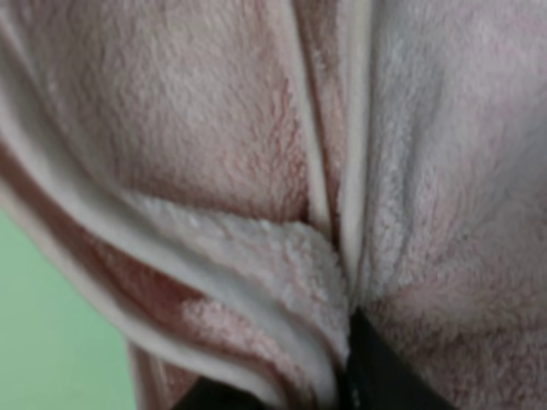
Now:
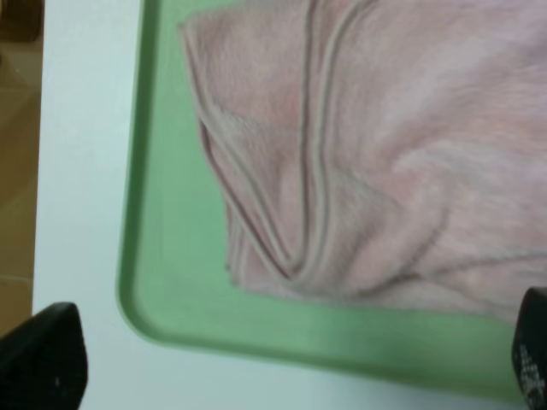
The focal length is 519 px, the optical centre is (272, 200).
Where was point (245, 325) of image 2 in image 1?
out of view
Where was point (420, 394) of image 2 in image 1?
out of view
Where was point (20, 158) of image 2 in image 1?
out of view
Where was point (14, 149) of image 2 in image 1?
out of view
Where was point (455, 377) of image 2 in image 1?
out of view
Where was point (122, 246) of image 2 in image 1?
out of view
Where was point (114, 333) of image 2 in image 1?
out of view
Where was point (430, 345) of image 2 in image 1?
out of view
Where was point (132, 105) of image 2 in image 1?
out of view
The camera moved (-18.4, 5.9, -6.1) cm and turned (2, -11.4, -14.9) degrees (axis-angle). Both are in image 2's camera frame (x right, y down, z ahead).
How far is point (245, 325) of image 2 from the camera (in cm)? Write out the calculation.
Same point in image 1: out of view, so can't triangulate
Depth by eye ≈ 30.0 cm
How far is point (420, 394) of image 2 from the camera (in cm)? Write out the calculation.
Same point in image 1: out of view, so can't triangulate
Depth by eye ≈ 27.2 cm
